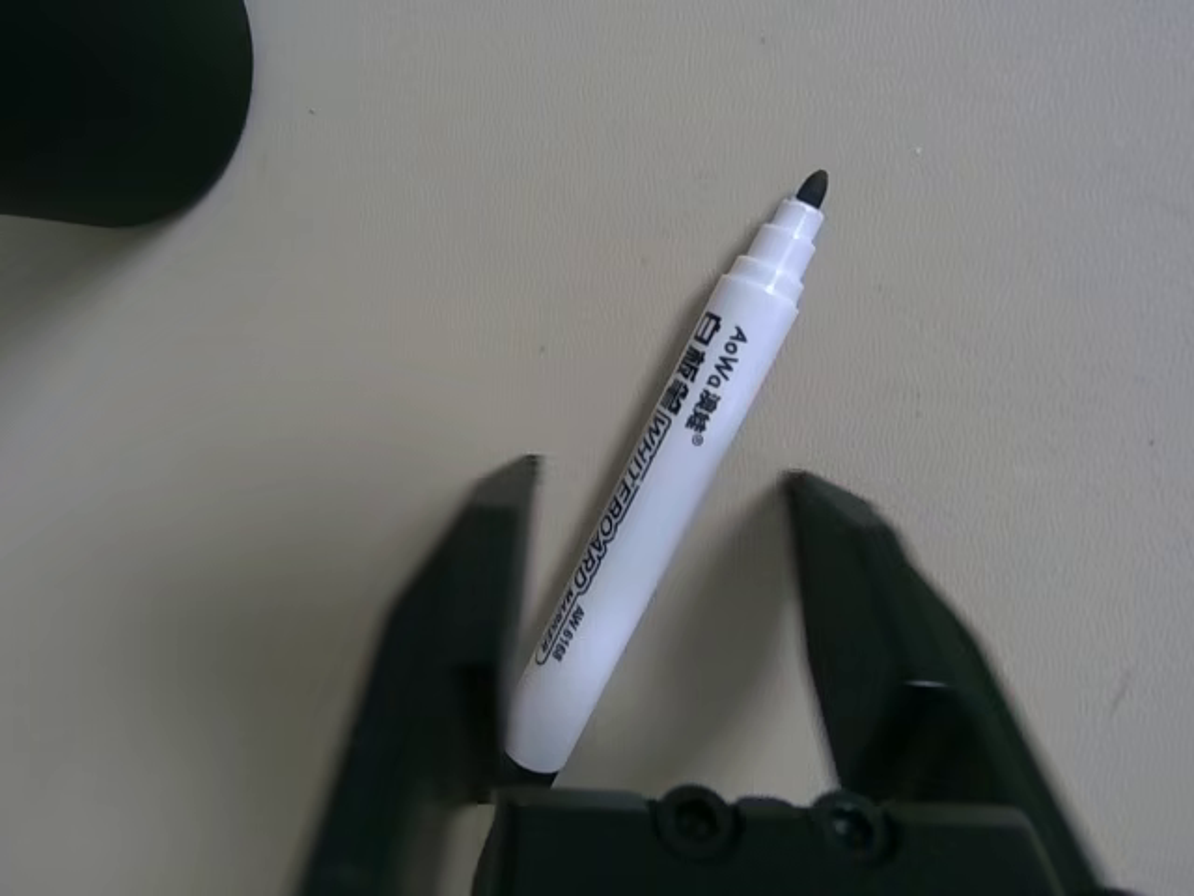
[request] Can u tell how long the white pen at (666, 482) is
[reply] 11.9 cm
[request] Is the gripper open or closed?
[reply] The gripper is open.
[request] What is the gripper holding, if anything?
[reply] Nothing
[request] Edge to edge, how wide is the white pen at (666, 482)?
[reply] 1.4 cm
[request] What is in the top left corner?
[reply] A dark, smooth object with a rounded edge
